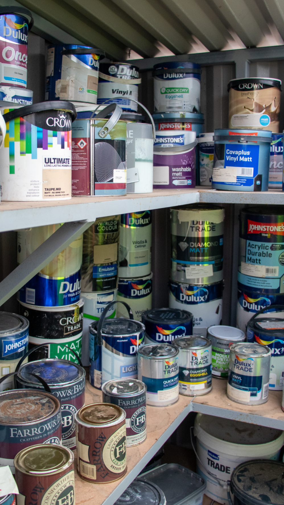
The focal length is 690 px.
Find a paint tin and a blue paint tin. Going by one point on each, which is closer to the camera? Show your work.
Paint tin: at (59, 388), depth ≈ 156.8 cm
Blue paint tin: at (241, 159), depth ≈ 192.4 cm
Comparison: 156.8 < 192.4
Closer to the camera: paint tin
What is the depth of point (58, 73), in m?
1.90
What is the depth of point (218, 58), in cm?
232.7
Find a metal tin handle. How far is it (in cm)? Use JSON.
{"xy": [105, 314], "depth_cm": 189.1}
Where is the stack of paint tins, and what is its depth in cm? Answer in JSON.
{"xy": [99, 272], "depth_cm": 205.3}
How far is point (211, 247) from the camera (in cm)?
218.2
